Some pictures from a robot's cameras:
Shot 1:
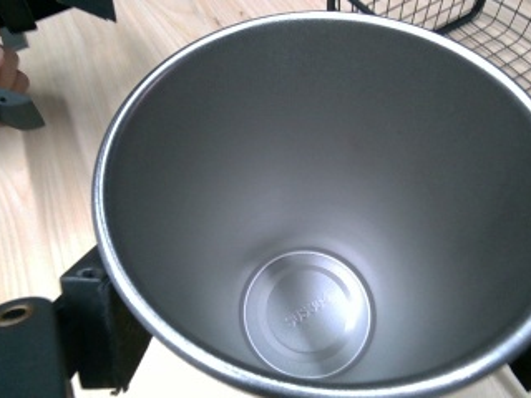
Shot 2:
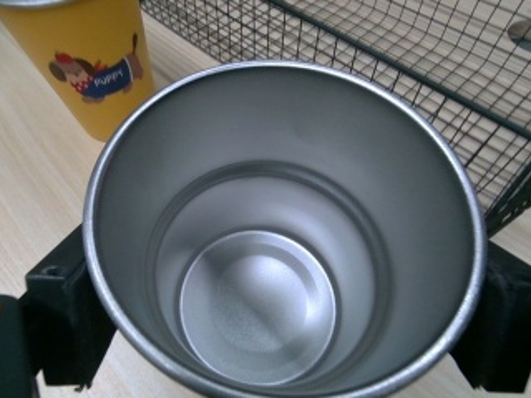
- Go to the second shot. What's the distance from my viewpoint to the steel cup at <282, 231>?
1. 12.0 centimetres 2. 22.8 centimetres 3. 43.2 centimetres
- 1
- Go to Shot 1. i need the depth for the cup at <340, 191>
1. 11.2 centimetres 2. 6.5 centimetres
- 1
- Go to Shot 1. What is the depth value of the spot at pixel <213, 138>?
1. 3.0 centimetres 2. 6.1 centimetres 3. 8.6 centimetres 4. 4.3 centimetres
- 3
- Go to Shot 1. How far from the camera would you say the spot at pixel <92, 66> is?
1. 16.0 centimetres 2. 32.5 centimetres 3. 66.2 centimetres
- 2
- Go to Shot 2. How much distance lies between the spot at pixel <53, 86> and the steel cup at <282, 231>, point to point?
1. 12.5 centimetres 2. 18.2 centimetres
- 2
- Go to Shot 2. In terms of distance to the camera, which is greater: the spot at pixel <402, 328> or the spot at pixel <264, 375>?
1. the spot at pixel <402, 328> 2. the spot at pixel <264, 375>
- 2
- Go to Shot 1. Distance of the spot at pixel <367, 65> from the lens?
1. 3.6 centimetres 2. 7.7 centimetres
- 2
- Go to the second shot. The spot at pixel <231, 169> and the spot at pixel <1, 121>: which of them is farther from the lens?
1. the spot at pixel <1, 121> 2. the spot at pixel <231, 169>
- 1
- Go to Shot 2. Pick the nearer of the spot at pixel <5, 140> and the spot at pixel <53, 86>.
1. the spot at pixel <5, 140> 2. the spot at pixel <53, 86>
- 2
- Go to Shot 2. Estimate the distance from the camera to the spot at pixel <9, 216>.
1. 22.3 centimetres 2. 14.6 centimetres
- 1
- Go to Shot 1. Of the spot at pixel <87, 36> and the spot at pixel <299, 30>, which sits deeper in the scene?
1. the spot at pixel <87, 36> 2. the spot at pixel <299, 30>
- 1
